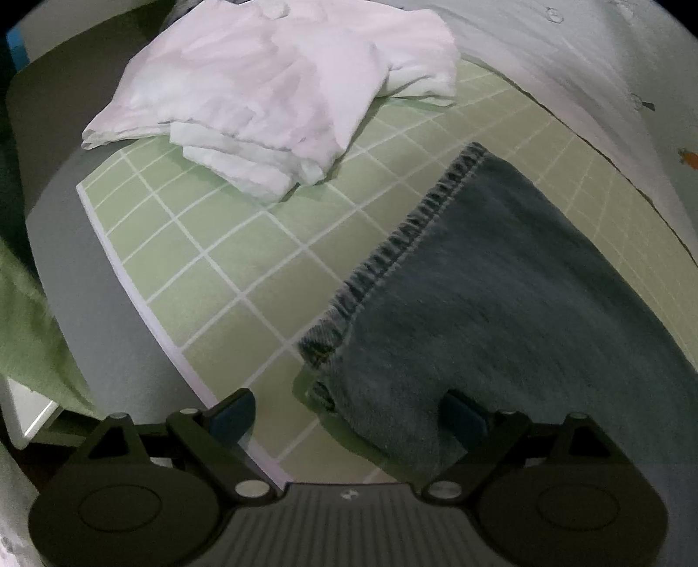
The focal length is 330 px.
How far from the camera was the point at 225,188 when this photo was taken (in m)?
0.210

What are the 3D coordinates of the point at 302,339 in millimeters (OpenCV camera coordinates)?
(-24, 28, 163)

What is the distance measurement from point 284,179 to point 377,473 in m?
0.178

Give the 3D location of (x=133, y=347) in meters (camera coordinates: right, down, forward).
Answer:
(-0.125, 0.034, 0.157)

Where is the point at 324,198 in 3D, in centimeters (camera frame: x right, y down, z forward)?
(-1.7, -5.8, 21.5)

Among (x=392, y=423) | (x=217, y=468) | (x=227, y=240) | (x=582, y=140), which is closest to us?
(x=217, y=468)

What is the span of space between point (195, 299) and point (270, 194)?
0.080 meters

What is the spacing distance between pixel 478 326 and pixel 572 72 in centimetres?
47.7

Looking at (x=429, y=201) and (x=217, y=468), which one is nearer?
(x=217, y=468)

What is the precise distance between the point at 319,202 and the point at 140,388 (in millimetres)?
159

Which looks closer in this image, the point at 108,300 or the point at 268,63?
the point at 108,300

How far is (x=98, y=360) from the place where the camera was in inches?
5.95

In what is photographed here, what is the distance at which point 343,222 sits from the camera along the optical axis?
20.7 cm

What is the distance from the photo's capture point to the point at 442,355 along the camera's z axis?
17.1 cm

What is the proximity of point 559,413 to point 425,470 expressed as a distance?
0.318ft

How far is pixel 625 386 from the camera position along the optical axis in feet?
0.573

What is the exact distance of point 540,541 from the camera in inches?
1.40

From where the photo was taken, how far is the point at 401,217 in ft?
0.705

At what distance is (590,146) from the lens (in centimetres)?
34.7

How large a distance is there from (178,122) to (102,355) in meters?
0.167

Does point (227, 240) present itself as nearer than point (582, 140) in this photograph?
Yes

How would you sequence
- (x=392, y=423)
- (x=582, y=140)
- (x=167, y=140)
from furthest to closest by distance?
(x=582, y=140) > (x=167, y=140) > (x=392, y=423)

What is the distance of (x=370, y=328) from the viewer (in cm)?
17.0
